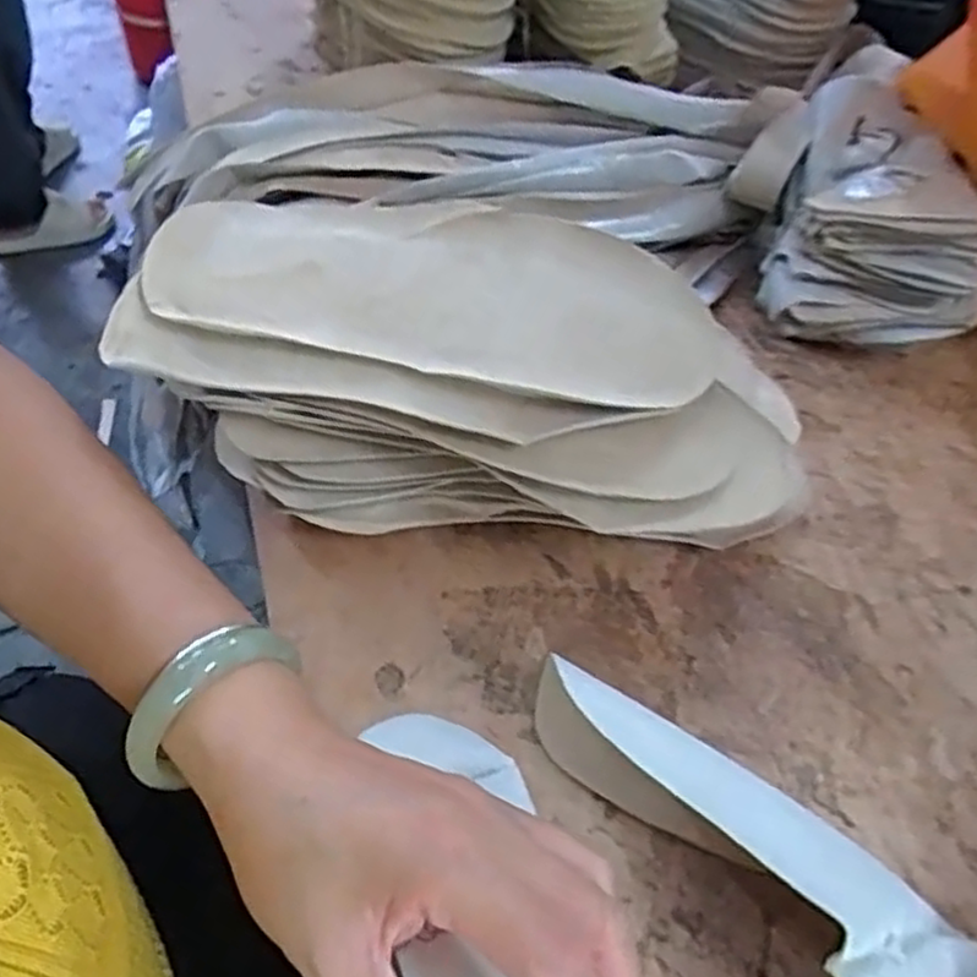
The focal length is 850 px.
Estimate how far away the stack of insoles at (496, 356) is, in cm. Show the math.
Edge pixels: (102, 361), (779, 388)
Real size ~ 30.6 cm
Apparent size = sqrt((779 - 102)**2 + (388 - 361)**2) = 678 px
Depth = focal length * real size / apparent size = 850 * 30.6 / 678 = 38.4 cm
